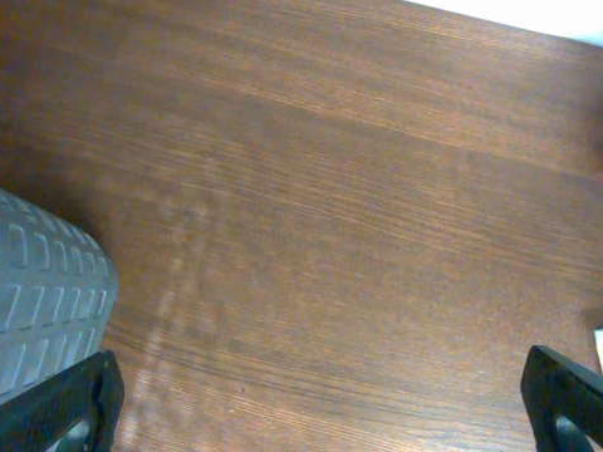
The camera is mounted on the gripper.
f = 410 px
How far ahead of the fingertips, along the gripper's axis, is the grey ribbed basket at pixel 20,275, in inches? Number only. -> 4.6
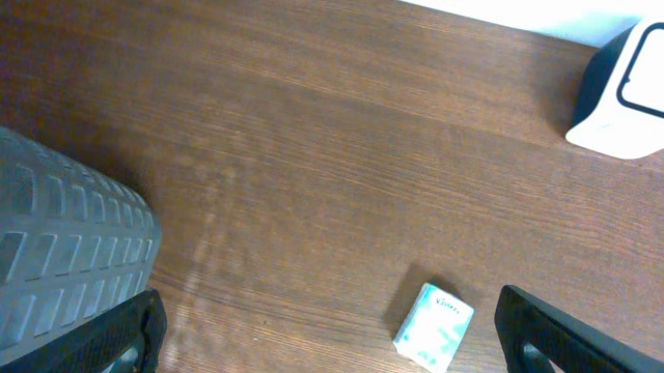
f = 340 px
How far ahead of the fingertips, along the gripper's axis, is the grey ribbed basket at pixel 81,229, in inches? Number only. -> 4.6
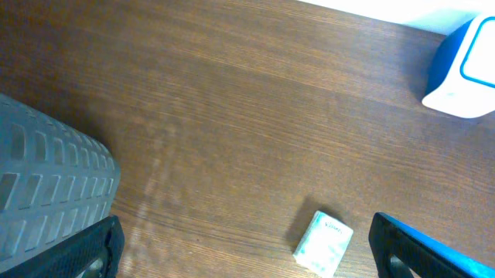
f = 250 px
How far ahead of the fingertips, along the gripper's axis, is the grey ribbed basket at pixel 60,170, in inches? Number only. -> 4.6
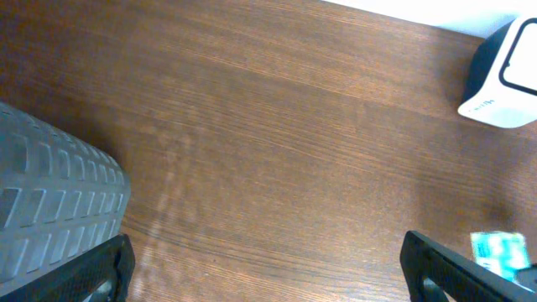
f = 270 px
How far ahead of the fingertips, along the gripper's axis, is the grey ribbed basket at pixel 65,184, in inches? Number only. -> 4.6
